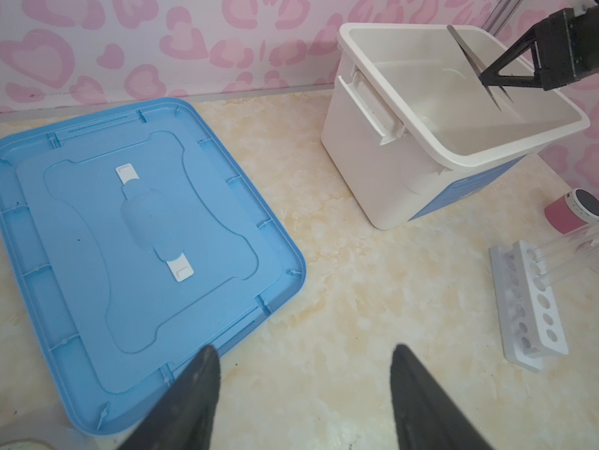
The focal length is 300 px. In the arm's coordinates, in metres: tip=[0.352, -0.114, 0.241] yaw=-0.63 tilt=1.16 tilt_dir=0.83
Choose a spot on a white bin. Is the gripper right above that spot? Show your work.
White bin: pixel (418, 139)
Where the gripper would land: (234, 419)
Offset right in the picture ~ 0.139 m
Offset up in the picture ~ 0.205 m
Picture right, in the arm's axes = (cos(yaw), sin(yaw)) = (cos(-0.63), sin(-0.63)) = (0.808, -0.589)
Picture up, in the arm's axes = (-sin(yaw), cos(yaw)) = (0.589, 0.808)
Move = offset right * picture right + offset up * picture up = 0.139 * (0.808, -0.589) + 0.205 * (0.589, 0.808) = (0.233, 0.084) m
Target = tip + move = (0.352, -0.114) + (0.233, 0.084) = (0.585, -0.030) m
Distance to move = sqrt(0.233**2 + 0.084**2) = 0.248 m
Lined up (within 0.02 m)? 0.248 >= 0.02, so no
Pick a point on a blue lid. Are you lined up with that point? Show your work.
Blue lid: pixel (155, 257)
Where the gripper would land: (234, 419)
Offset right in the picture ~ -0.105 m
Offset up in the picture ~ 0.135 m
Picture right, in the arm's axes = (cos(yaw), sin(yaw)) = (cos(-0.63), sin(-0.63)) = (0.808, -0.589)
Picture up, in the arm's axes = (-sin(yaw), cos(yaw)) = (0.589, 0.808)
Move = offset right * picture right + offset up * picture up = -0.105 * (0.808, -0.589) + 0.135 * (0.589, 0.808) = (-0.005, 0.171) m
Target = tip + move = (0.352, -0.114) + (-0.005, 0.171) = (0.347, 0.057) m
Distance to move = sqrt((-0.005)**2 + 0.171**2) = 0.171 m
Lined up (within 0.02 m)? 0.171 >= 0.02, so no
